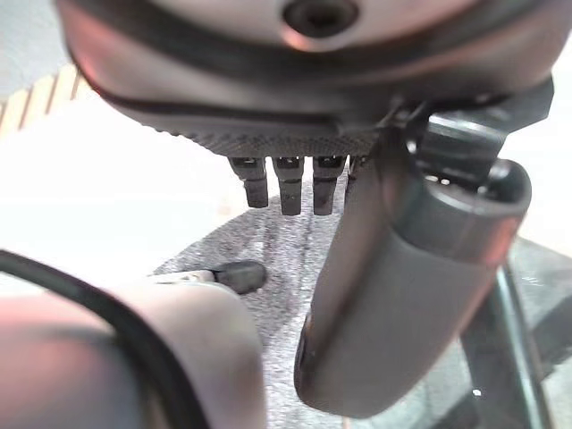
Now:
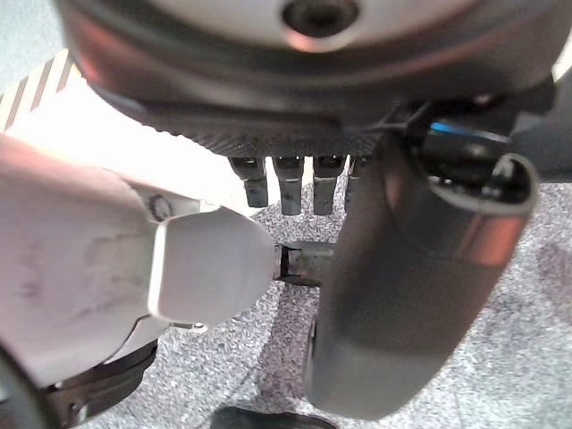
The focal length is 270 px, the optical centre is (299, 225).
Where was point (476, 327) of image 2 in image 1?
hidden
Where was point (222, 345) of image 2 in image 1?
hidden
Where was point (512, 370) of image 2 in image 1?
hidden
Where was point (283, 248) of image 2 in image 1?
[213, 269]
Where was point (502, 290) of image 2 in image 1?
hidden
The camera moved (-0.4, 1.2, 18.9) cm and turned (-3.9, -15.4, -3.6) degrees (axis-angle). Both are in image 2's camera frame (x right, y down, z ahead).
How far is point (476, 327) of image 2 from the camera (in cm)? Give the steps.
Match in image 1: hidden, so can't triangulate
Depth ~ 37.7 cm
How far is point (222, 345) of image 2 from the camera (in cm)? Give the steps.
Match in image 1: hidden, so can't triangulate
Depth ~ 40.0 cm
